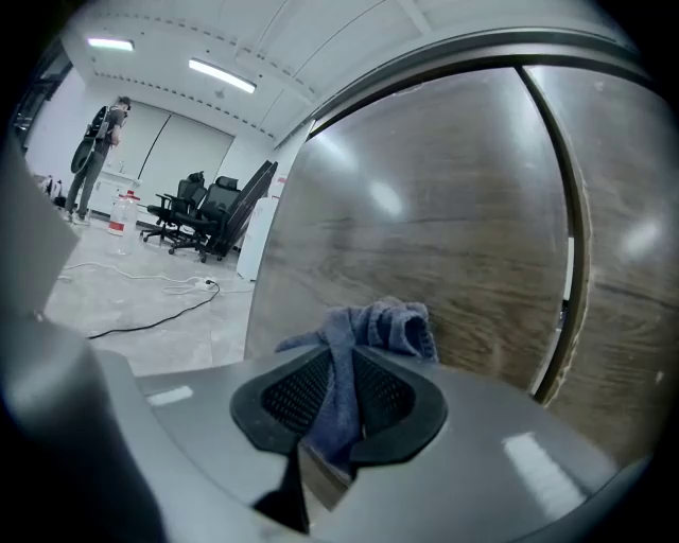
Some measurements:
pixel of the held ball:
not visible
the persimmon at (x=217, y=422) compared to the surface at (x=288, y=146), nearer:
not visible
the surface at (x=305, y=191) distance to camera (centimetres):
22
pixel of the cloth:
(x=371, y=331)
